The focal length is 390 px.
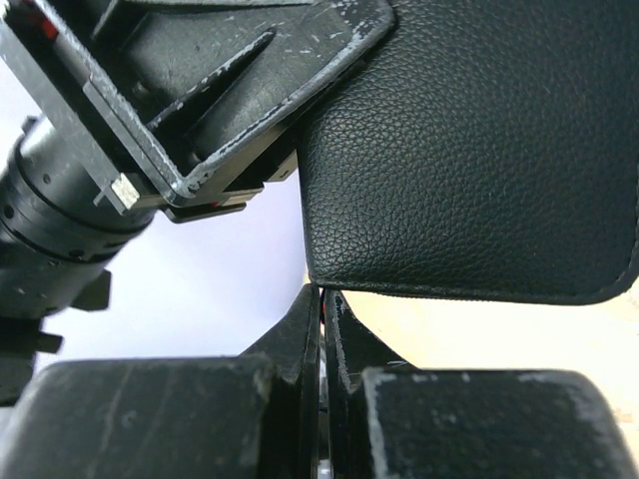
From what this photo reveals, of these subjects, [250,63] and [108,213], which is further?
[108,213]

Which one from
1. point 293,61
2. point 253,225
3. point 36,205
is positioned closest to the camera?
point 293,61

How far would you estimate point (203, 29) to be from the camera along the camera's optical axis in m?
0.123

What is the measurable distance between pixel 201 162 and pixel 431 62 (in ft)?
0.249

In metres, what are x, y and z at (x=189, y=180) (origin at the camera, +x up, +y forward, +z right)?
(0.020, 0.117, -0.041)

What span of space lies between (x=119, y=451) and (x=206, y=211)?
127mm

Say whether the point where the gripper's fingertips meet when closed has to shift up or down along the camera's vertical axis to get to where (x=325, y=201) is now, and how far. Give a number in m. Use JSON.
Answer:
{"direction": "up", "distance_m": 0.032}

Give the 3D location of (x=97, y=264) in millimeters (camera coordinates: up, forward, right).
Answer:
(-9, 179, -106)

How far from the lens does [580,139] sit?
0.094 m

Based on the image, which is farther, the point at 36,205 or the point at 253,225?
the point at 253,225

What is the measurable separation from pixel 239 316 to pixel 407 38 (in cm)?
72.6

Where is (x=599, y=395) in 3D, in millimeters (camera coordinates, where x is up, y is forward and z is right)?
(-13, 33, 23)

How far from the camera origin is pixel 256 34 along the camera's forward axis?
4.68 inches

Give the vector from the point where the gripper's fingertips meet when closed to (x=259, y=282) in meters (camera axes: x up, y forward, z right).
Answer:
(-0.055, 0.622, -0.133)

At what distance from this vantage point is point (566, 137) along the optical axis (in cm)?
9.5

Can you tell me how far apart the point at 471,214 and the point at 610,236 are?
32 millimetres

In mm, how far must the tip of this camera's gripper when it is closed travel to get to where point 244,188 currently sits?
52

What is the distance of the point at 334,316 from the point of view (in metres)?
0.108

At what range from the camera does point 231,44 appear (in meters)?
0.121

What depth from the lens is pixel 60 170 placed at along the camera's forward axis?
142mm

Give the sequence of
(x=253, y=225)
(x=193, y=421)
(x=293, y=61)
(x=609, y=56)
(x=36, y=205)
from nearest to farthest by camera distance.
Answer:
(x=193, y=421)
(x=609, y=56)
(x=293, y=61)
(x=36, y=205)
(x=253, y=225)

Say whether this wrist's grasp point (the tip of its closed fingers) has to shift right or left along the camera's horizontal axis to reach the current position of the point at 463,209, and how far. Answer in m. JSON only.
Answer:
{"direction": "right", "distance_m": 0.038}

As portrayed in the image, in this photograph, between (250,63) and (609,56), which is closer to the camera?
(609,56)

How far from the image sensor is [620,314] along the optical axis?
0.289 m

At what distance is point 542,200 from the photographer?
9.8 cm

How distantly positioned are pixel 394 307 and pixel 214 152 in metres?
0.432
